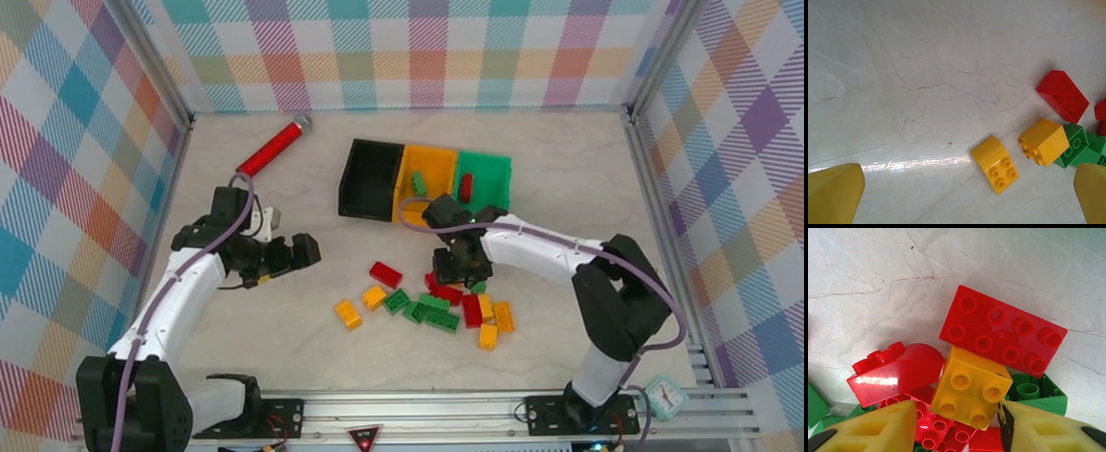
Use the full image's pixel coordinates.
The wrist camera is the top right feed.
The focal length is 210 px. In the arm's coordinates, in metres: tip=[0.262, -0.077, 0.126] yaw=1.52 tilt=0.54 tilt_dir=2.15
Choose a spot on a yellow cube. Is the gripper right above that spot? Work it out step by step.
Yellow cube: at (1044, 141)
Going straight down, the gripper lands at: (914, 118)
Gap right in the picture: about 0.128 m
Gap up in the picture: about -0.032 m
Picture right, in the arm's axes = (cos(yaw), sin(yaw)) = (cos(1.52), sin(1.52)) = (0.051, 0.999)
Picture up, in the arm's axes = (-sin(yaw), cos(yaw)) = (-0.999, 0.051)
Move = gap right * picture right + gap up * picture up = 0.128 * (0.051, 0.999) + (-0.032) * (-0.999, 0.051) = (0.038, 0.126) m
Target = tip + move = (0.262, -0.077) + (0.038, 0.126) = (0.300, 0.049) m
Length of the move = sqrt(0.038^2 + 0.126^2) = 0.132 m
Lined up (within 0.02 m)? 0.132 >= 0.02, so no
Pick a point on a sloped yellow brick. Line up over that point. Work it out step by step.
Sloped yellow brick: at (995, 163)
Going straight down, the gripper lands at: (914, 118)
Gap right in the picture: about 0.076 m
Gap up in the picture: about -0.050 m
Picture right, in the arm's axes = (cos(yaw), sin(yaw)) = (cos(1.52), sin(1.52)) = (0.051, 0.999)
Picture up, in the arm's axes = (-sin(yaw), cos(yaw)) = (-0.999, 0.051)
Move = gap right * picture right + gap up * picture up = 0.076 * (0.051, 0.999) + (-0.050) * (-0.999, 0.051) = (0.054, 0.073) m
Target = tip + move = (0.262, -0.077) + (0.054, 0.073) = (0.316, -0.004) m
Length of the move = sqrt(0.054^2 + 0.073^2) = 0.091 m
Lined up already (within 0.02 m)? 0.091 >= 0.02, so no
